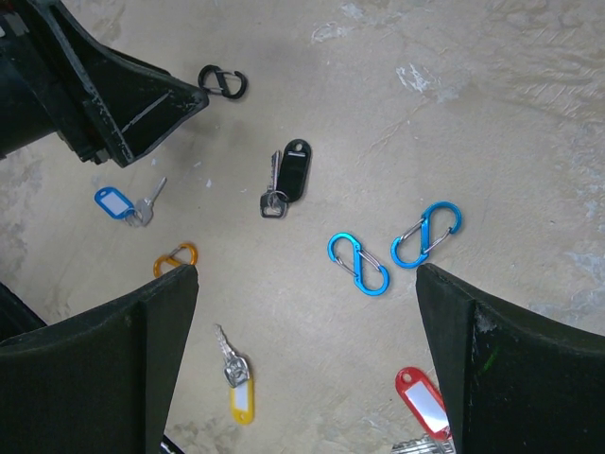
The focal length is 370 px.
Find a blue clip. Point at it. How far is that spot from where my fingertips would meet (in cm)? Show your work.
Where the fingertips would meet: at (305, 271), depth ≈ 15.0 cm
Blue clip: at (360, 254), depth ≈ 25.5 cm
Forward = object depth - fingertip depth = 25.5 - 15.0 = 10.5 cm
Right of the fingertips ≈ 3.7 cm
Down from the fingertips ≈ 0.0 cm
Straight-line distance = sqrt(forward^2 + right^2 + down^2) = sqrt(10.5^2 + 3.7^2 + 0.0^2) = 11.1 cm
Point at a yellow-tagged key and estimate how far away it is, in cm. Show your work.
Pixel: (242, 394)
Edges: (241, 384), (243, 424)
Span in the image = sqrt((243 - 241)^2 + (424 - 384)^2) = 40 px
Real span ≈ 3.3 cm
Depth = focal length * real span / span in the image = 370 * 3.3 / 40 = 30.5 cm
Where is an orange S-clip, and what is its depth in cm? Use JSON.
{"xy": [168, 259], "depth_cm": 33.6}
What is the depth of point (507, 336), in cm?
8.2
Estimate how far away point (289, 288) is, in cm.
28.4
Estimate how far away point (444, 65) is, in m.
0.237
